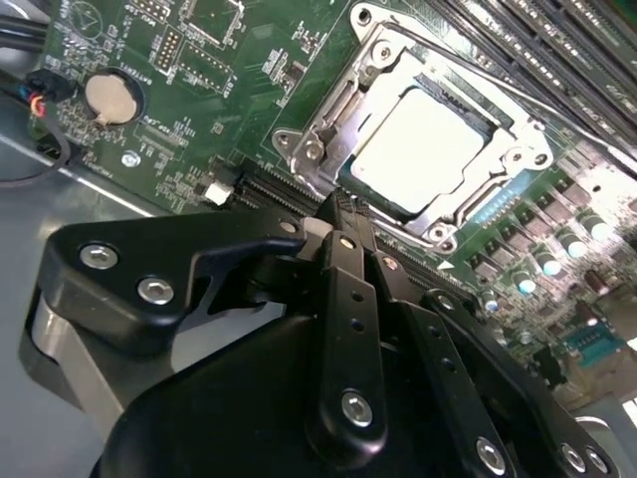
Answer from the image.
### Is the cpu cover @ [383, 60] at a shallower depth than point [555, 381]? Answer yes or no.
Yes

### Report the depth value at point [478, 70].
14.6 cm

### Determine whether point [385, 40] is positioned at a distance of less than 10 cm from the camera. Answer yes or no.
No

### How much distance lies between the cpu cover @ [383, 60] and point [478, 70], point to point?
3.6 cm

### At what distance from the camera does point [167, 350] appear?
7.2 cm

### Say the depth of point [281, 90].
15.6 cm

